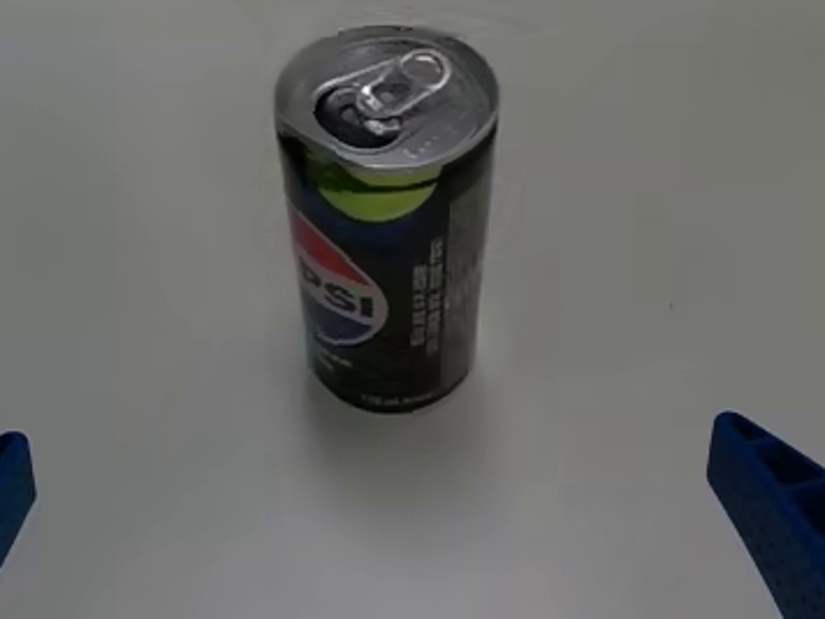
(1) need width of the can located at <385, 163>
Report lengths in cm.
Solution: 4.7 centimetres
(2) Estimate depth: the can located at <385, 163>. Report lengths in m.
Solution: 0.195 metres
